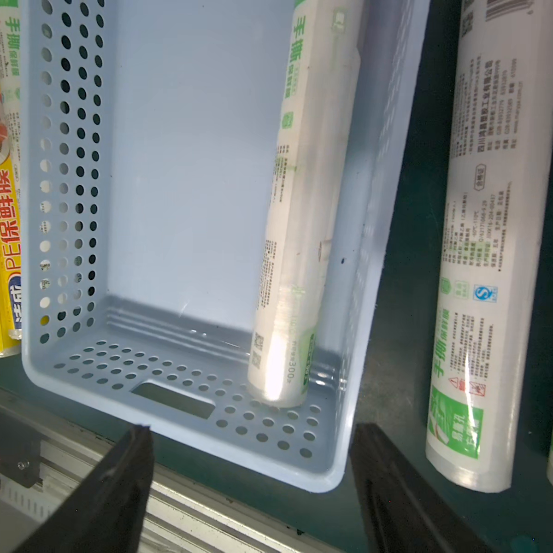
where's the basket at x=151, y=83 from the tool tip, lateral vertical and depth
Left: 3.5 inches; up: 4.0 inches; forward: 9.9 inches.
